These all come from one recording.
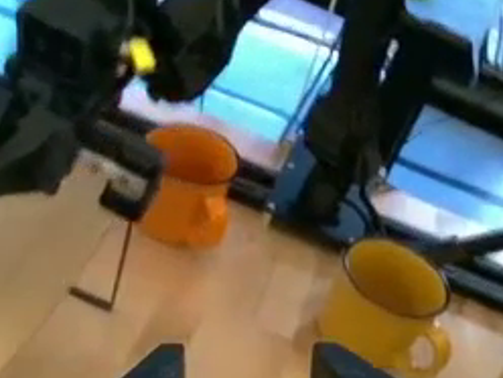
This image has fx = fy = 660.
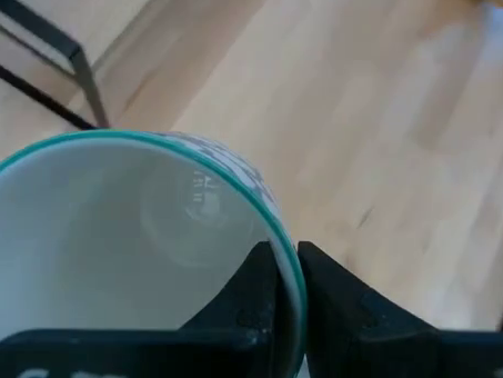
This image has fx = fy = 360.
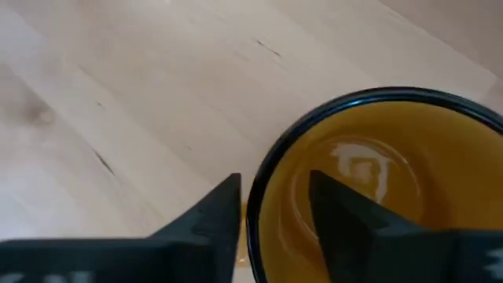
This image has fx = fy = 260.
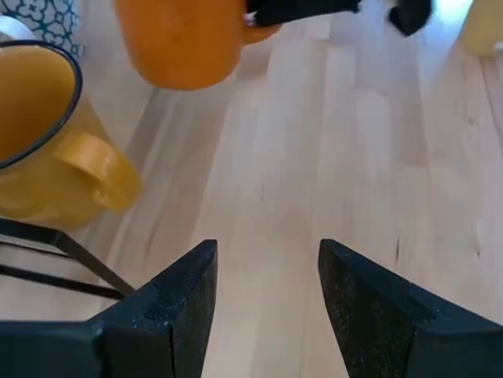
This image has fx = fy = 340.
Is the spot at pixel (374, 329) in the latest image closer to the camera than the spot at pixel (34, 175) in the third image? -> yes
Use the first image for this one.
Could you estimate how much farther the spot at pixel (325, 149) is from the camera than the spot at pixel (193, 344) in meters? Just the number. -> 0.142
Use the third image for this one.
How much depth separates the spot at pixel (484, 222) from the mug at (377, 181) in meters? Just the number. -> 0.043
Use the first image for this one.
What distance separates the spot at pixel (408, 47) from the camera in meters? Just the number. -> 1.194
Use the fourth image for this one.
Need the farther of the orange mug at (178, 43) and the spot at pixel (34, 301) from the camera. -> spot at pixel (34, 301)
